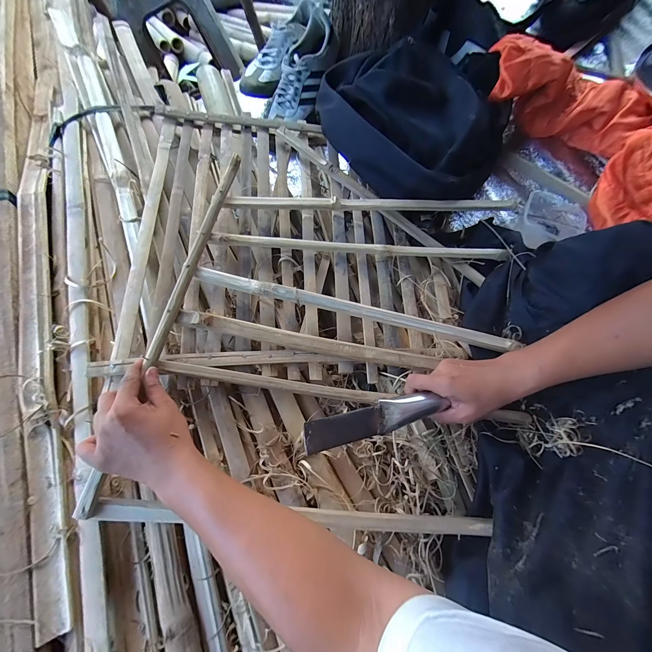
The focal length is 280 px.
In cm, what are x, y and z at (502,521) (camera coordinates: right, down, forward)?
(21.7, 24.1, 35.0)

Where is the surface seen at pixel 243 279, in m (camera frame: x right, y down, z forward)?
(-0.118, -0.066, 0.405)

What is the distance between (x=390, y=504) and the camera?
388 millimetres

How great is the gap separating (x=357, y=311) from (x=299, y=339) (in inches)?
3.69

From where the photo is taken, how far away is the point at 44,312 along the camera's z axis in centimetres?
39.2

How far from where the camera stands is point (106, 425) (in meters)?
0.288

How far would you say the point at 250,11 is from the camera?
126.3 centimetres

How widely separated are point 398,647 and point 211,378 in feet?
0.999

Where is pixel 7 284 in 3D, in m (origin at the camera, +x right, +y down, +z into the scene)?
(-0.447, -0.059, 0.399)

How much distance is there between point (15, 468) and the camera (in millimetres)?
326

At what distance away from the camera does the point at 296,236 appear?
540 millimetres

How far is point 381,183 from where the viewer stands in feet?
1.660

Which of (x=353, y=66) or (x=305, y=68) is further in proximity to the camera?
(x=305, y=68)

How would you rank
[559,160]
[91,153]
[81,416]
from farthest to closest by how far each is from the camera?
[559,160] → [91,153] → [81,416]

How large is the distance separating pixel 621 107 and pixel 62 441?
3.601ft

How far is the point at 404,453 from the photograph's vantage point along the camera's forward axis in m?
0.416

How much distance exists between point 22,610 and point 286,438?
0.304m

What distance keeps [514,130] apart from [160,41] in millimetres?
2339

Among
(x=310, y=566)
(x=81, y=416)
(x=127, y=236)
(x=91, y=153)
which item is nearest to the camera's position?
(x=310, y=566)

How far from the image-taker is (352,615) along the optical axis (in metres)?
0.212

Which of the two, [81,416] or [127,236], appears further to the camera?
[127,236]

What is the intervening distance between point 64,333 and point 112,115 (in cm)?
43.6

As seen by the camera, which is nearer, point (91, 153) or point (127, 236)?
point (127, 236)
